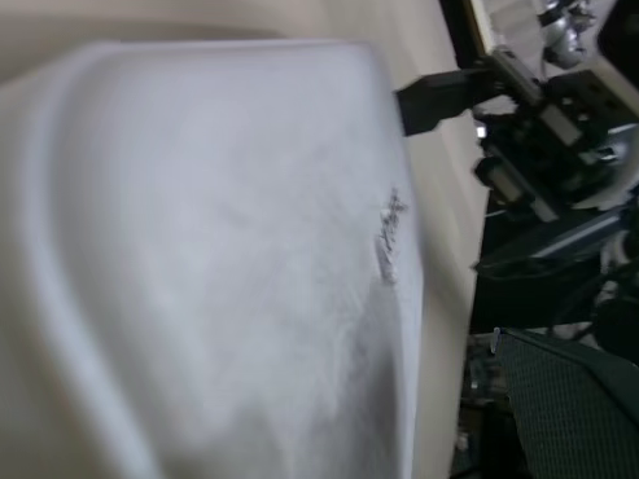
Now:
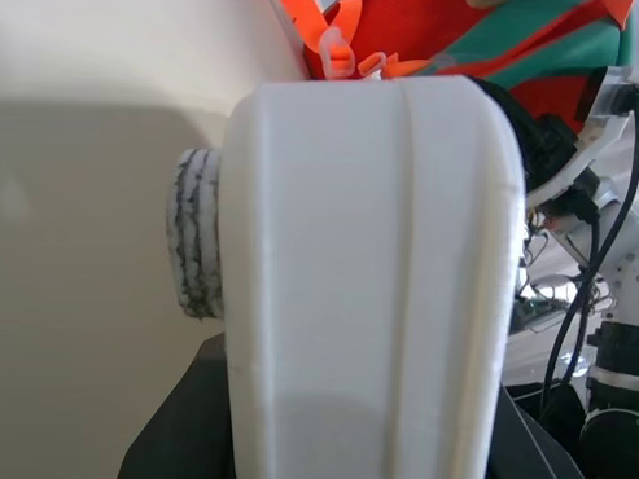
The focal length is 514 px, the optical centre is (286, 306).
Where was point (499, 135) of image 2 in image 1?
moved
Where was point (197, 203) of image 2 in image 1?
moved
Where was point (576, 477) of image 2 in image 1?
on the gripper
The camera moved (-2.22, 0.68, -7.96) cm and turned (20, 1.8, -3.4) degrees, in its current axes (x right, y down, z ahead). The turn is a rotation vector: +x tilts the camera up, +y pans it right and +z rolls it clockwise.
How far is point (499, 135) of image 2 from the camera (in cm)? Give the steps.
Match in image 1: it moved, so can't triangulate
Depth by eye ≈ 5.8 cm
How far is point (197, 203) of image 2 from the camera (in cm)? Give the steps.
Match in image 1: it moved, so can't triangulate
Depth by eye ≈ 6.3 cm
